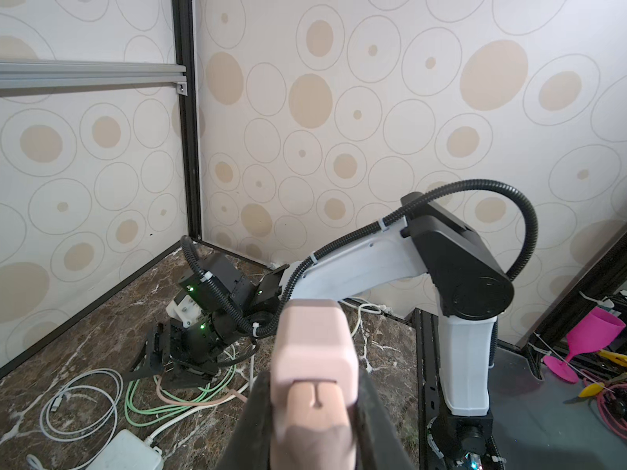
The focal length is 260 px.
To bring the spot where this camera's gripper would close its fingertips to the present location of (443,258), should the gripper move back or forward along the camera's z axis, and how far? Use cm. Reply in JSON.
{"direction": "forward", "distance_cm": 14.6}

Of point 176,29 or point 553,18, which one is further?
point 176,29

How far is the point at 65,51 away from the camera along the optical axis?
0.422 m

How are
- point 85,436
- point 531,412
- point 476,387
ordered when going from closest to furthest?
1. point 476,387
2. point 85,436
3. point 531,412

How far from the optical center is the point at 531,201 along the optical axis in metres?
0.553

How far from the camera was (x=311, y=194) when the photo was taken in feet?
2.298

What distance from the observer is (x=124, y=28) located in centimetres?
49.8

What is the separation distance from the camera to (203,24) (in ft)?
1.961

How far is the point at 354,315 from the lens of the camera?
2.270 feet

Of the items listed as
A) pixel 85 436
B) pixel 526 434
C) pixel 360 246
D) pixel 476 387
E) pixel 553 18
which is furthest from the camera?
pixel 526 434

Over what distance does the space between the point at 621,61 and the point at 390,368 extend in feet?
2.132

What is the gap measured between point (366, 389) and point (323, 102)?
0.603 metres

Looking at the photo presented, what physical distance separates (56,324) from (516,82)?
0.999 m

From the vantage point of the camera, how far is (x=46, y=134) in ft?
1.428

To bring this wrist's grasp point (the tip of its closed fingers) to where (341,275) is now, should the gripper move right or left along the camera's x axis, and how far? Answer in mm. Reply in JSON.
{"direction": "right", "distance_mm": 33}

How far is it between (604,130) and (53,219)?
101.2cm

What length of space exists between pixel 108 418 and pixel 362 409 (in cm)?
54.2

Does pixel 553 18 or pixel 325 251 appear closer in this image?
pixel 325 251

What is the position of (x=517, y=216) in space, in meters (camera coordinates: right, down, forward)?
(0.442, -0.038, 0.573)

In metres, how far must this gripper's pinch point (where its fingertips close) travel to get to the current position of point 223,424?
0.456

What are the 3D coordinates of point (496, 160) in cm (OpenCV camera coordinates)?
(37.4, -14.2, 54.0)

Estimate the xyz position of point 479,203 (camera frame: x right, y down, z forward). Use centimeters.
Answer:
(36.7, -6.6, 58.6)

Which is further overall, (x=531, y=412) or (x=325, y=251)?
(x=531, y=412)

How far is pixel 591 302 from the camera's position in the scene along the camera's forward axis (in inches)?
22.75

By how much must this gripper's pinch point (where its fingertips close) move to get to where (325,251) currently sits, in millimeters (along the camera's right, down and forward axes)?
(16, -32, 219)

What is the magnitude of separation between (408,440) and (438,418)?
2.63 inches

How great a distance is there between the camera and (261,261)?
2.825 ft
